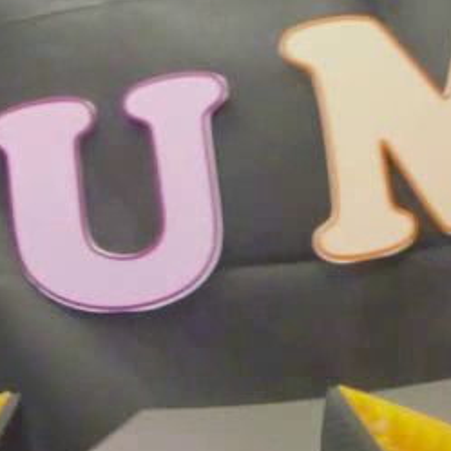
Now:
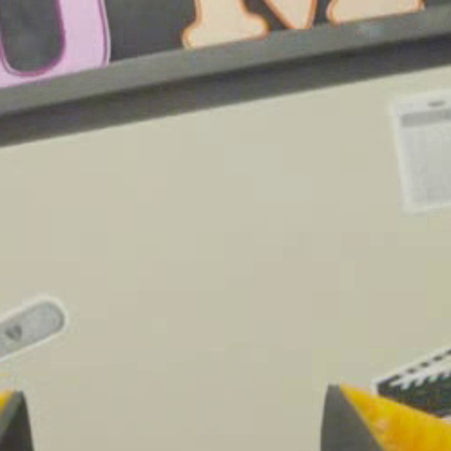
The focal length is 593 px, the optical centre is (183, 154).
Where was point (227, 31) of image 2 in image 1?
[370, 233]
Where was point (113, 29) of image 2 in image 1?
[225, 215]
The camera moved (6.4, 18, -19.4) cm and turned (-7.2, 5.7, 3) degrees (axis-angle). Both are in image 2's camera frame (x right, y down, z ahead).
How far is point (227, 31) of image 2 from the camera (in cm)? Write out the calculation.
Match in image 1: (370, 233)
Lens distortion: too large to triangulate
Depth ≈ 70.5 cm
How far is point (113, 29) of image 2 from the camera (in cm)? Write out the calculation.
Match in image 1: (225, 215)
Lens distortion: too large to triangulate
Depth ≈ 73.5 cm
